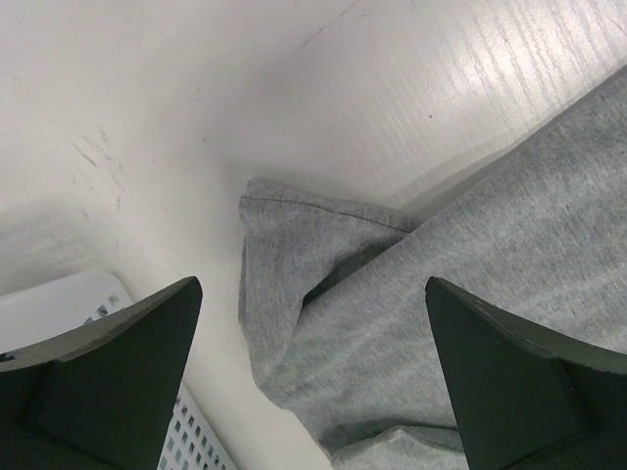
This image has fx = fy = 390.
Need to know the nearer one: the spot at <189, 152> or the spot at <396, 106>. The spot at <396, 106>
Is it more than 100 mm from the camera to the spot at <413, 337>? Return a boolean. True
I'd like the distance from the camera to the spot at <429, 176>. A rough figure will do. About 180 mm
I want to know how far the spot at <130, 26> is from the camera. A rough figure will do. About 182 mm
